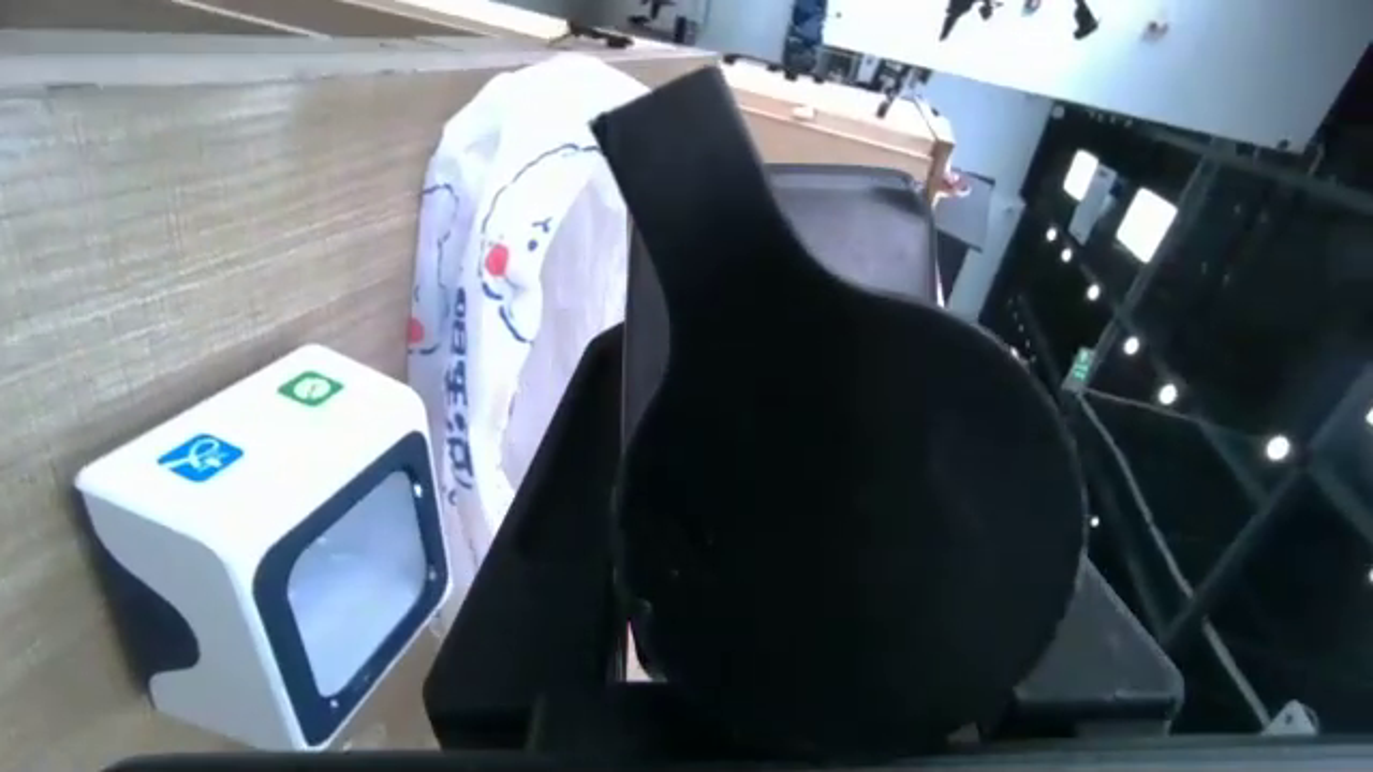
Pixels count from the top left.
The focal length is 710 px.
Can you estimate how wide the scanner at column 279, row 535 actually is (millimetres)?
98 millimetres.
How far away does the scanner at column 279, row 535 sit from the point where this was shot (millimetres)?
210 millimetres.
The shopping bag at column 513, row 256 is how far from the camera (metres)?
0.301 metres.
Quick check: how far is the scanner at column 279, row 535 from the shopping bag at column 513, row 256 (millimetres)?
143 millimetres.
